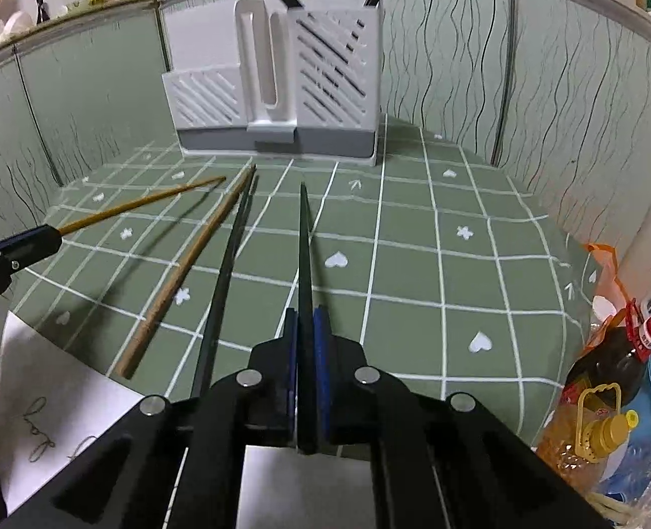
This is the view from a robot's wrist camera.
Input: Between the spot at (209,359) and the spot at (251,285), which is further from where the shot was taken? Tell me briefly.
Output: Probably the spot at (251,285).
Input: The spot at (425,419) vs the spot at (44,149), which is nearer the lens? Answer in a sentence.
Output: The spot at (425,419) is closest.
Input: Distance of the spot at (71,150) from the lens? Roughly is fine. Answer in a sentence.
Output: It's about 54cm away.
Input: From this vantage point, how far off is the spot at (455,351)? Roughly is fine. Answer in a sentence.
Output: It's about 16cm away.
